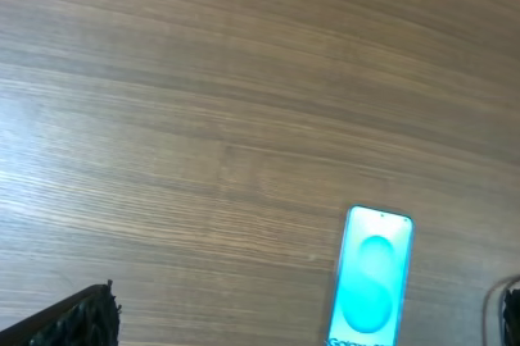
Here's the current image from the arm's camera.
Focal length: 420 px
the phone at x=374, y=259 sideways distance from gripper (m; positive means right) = 0.055
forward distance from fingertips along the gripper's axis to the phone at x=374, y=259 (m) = 0.261
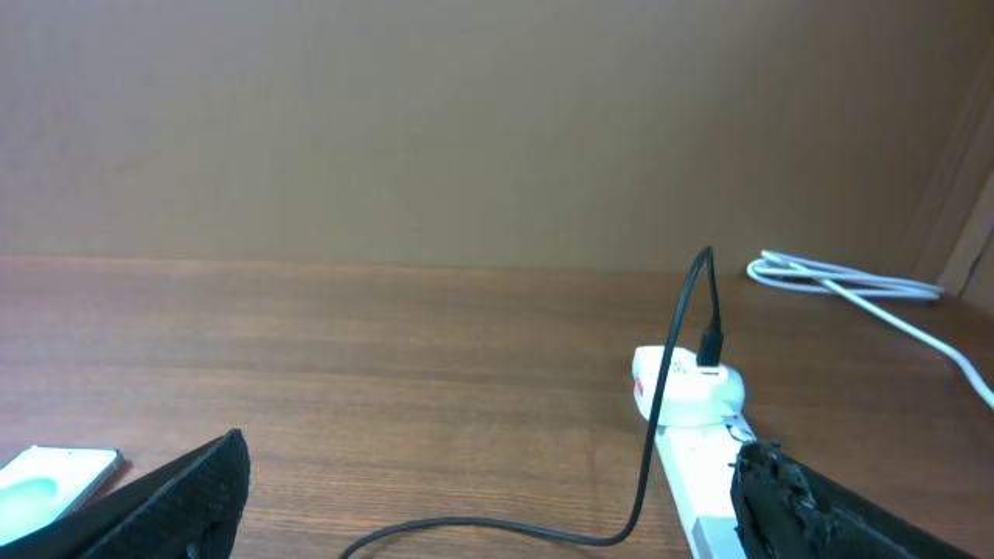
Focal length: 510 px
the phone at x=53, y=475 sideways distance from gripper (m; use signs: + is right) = -0.279
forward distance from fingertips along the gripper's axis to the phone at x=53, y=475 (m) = 0.162
